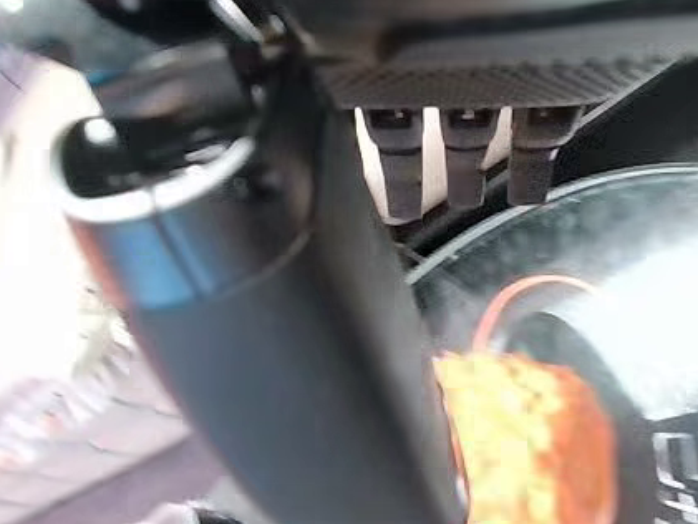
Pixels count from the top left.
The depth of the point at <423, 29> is 2.1 in.
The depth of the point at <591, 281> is 11.3 in.
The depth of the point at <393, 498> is 3.2 in.
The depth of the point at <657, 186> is 10.9 in.
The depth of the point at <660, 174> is 10.9 in.
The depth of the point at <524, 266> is 12.9 in.
